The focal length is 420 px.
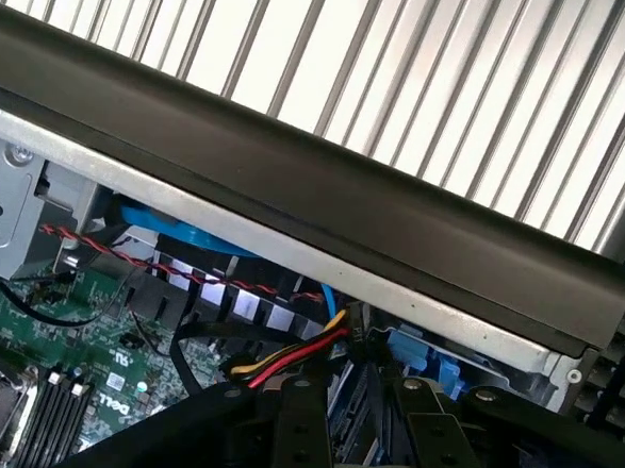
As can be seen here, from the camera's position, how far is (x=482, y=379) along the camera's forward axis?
191 millimetres

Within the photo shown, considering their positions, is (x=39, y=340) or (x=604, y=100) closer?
(x=604, y=100)

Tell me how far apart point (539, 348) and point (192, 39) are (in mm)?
319

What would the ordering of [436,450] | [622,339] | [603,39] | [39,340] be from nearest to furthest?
[436,450], [622,339], [603,39], [39,340]

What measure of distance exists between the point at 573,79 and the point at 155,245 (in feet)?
1.02

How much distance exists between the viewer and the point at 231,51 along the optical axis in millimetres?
328

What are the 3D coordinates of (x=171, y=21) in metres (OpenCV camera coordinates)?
(-0.111, -0.168, 0.330)

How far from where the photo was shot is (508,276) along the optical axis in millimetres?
146

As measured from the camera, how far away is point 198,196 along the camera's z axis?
158 mm

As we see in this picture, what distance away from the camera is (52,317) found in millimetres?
335

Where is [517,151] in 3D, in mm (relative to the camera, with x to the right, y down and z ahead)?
(154, -62, 312)

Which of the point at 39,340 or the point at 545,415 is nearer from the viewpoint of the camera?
the point at 545,415

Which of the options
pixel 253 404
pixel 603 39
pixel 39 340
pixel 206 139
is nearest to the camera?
pixel 253 404

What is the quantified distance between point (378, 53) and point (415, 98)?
4.4 cm

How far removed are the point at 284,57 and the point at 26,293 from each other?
27.7 centimetres

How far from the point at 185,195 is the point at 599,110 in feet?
1.00

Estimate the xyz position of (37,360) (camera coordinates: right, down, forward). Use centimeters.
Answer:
(-22.4, 10.3, 33.9)

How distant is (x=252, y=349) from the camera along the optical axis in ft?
0.79

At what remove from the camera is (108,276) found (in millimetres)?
331

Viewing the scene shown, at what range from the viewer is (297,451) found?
0.07 meters

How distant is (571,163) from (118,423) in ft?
1.33

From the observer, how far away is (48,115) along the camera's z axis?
0.16 m

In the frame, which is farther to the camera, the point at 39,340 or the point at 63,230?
the point at 39,340
